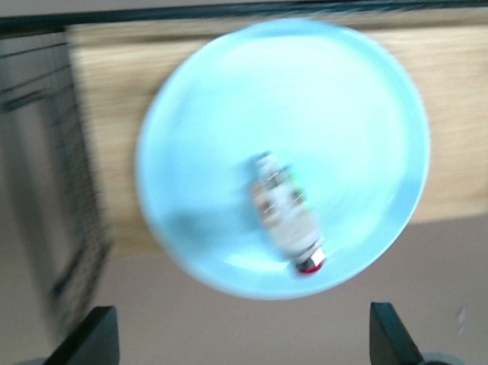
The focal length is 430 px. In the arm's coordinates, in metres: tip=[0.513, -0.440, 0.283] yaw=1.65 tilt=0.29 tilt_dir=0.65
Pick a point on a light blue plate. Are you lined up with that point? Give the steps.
Light blue plate: pixel (305, 92)
Spot straight below the gripper: (225, 182)
Gap right in the picture ≈ 0.057 m
Gap up in the picture ≈ 0.058 m
Picture right, in the arm's axes = (cos(yaw), sin(yaw)) = (cos(1.65), sin(1.65)) = (-0.079, 0.997)
Picture up, in the arm's axes = (-sin(yaw), cos(yaw)) = (-0.997, -0.079)
Move = gap right × picture right + gap up × picture up = 0.057 × (-0.079, 0.997) + 0.058 × (-0.997, -0.079) = (-0.062, 0.052) m
Target = tip + move = (0.513, -0.440) + (-0.062, 0.052) = (0.451, -0.388) m
Distance to move = √((-0.062)² + 0.052²) = 0.081 m
Lined up (within 0.02 m)? 0.081 ≥ 0.02, so no
